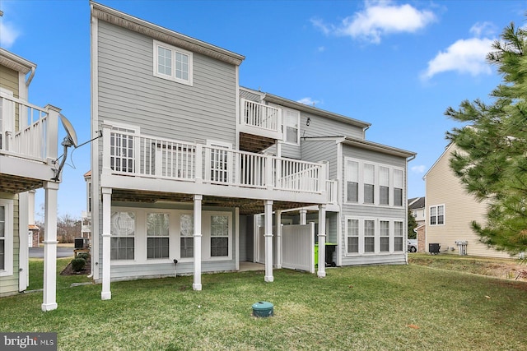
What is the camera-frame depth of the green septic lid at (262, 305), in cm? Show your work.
Edges: (252, 305), (273, 305)
Real span across the view ≈ 37.7 cm
Apparent span = 273 - 252 = 21 px
Focal length ≈ 320 px
Distance = focal length × real span / apparent span = 320 × 37.7 / 21 = 574.5 cm
